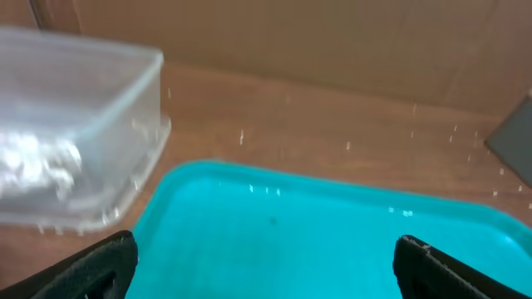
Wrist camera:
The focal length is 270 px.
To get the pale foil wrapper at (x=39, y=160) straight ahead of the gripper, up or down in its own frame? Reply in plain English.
Shift down.

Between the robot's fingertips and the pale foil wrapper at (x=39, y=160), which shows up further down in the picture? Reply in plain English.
The robot's fingertips are further down in the picture.

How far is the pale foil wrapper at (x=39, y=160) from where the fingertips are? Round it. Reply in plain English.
About 24 cm.

